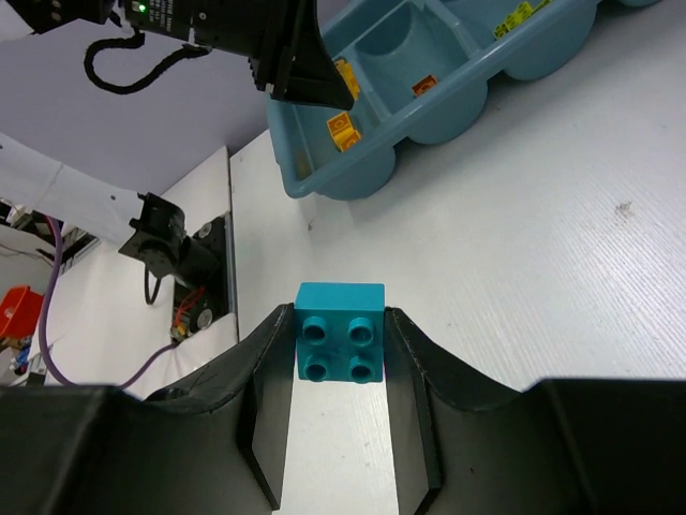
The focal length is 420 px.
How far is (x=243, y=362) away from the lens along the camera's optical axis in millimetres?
94

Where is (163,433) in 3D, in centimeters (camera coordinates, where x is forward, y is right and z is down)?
(4.6, -1.9, 2.0)

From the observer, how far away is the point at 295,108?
0.633m

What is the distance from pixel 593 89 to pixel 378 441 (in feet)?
1.331

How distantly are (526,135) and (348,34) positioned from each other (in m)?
0.322

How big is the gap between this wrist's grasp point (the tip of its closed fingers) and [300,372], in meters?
0.025

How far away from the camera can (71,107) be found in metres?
0.708

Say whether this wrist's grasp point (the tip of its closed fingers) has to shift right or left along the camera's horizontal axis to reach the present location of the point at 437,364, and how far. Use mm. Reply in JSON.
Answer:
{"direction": "right", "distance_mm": 21}

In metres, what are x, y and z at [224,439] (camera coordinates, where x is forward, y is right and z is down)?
(0.060, -0.017, 0.026)

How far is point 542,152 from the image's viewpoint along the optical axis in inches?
16.67

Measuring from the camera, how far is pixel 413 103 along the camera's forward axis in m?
0.424

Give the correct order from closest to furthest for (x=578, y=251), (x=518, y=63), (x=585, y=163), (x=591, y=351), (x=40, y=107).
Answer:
(x=591, y=351)
(x=578, y=251)
(x=585, y=163)
(x=518, y=63)
(x=40, y=107)

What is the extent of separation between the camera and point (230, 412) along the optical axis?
6.5cm

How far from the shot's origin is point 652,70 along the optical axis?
0.398m

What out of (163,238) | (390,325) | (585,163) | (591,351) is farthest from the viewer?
(163,238)

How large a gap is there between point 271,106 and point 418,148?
221 mm

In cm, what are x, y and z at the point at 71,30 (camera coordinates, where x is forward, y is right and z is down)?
(62.4, -40.1, -33.6)

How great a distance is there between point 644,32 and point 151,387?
735mm

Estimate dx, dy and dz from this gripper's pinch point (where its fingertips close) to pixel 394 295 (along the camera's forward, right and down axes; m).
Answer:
(0.296, 0.058, 0.021)

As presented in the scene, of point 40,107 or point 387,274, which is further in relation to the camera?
point 40,107

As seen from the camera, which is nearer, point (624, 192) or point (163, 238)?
point (624, 192)

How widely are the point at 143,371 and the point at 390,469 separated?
43.3 centimetres

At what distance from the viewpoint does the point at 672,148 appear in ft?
1.164

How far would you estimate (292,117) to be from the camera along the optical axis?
1.981ft

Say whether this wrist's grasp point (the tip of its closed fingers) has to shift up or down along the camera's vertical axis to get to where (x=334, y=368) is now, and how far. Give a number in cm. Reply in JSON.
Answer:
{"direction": "down", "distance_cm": 1.9}

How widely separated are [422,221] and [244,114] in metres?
0.465

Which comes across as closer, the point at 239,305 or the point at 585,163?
the point at 585,163
